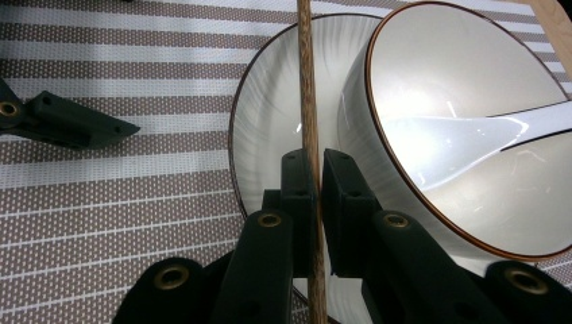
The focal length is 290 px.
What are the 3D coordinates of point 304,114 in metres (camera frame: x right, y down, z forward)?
(0.008, -0.019, 0.118)

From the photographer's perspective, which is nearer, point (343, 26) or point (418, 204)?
point (418, 204)

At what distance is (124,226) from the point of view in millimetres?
135

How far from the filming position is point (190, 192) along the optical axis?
0.488 ft

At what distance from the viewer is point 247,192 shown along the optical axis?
0.130m

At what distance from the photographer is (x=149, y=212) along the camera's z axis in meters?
0.140

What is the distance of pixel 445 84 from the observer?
0.509 feet

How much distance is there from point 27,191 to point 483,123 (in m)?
0.218

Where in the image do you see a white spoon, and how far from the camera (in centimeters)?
[472,132], 14.7 centimeters

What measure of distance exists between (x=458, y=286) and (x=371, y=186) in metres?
0.046

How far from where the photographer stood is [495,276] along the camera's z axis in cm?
5.6

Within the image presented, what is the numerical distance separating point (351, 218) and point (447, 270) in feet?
0.085

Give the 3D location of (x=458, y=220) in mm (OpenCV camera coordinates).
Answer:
(87, 30, 146)

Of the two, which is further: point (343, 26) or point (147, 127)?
point (343, 26)

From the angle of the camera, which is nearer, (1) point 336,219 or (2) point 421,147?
(1) point 336,219

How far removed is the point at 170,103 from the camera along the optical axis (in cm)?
16.2

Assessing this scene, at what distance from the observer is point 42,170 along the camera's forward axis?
0.134 meters

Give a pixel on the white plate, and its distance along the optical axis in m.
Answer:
(270, 127), 0.160 m
